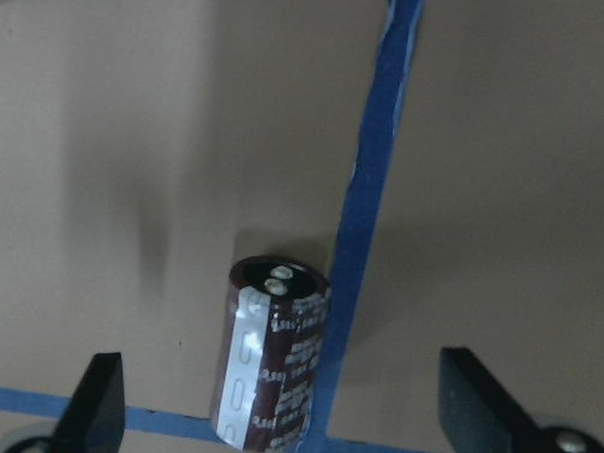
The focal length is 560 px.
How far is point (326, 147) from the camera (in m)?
0.17
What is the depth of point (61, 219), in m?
0.18
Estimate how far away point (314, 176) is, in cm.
17.0
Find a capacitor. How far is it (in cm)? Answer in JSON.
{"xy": [276, 294], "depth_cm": 15.6}
